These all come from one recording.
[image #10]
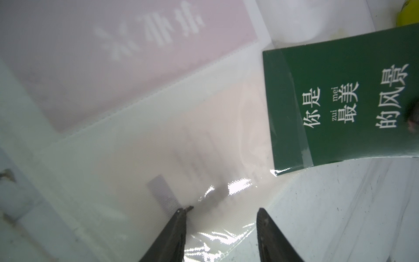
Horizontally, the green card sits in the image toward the right.
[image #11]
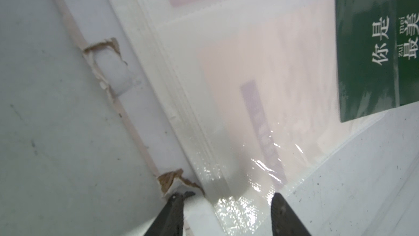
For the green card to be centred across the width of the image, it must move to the left.
